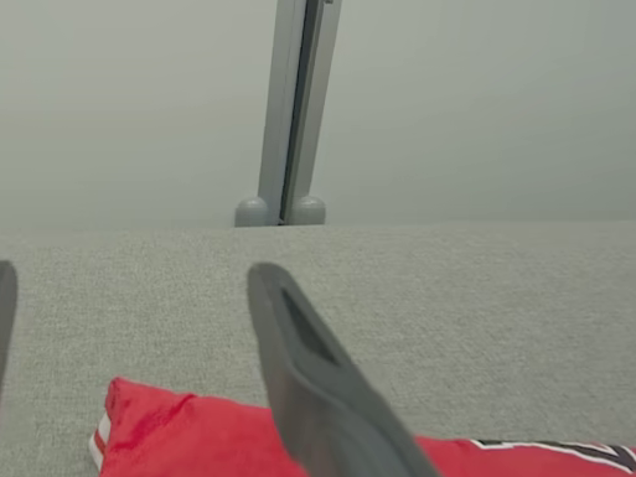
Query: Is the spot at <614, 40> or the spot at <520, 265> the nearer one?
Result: spot at <520, 265>
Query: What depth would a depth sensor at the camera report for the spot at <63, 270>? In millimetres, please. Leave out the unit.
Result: 351
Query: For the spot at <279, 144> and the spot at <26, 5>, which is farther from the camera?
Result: spot at <279, 144>
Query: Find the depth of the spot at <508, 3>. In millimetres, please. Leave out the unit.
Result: 710
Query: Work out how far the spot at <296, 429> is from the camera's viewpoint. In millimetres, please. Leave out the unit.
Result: 85
